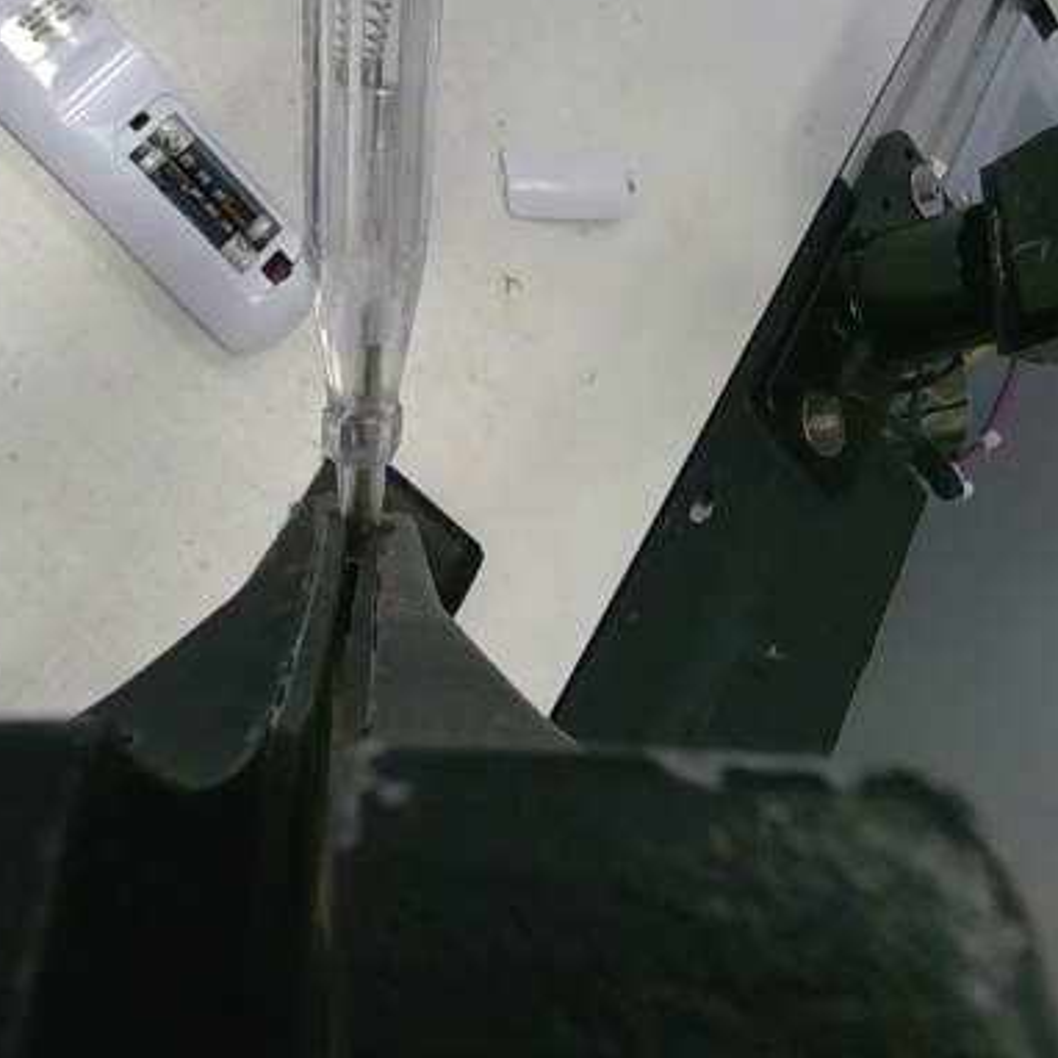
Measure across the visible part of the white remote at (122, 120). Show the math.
True size ≈ 4.2 cm
Opposite edges: (61, 178), (168, 77)
Size in pixels = √((168 - 61)² + (178 - 77)²) = 147 px
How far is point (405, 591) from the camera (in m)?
0.110
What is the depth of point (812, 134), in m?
0.518
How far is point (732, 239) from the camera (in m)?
0.472
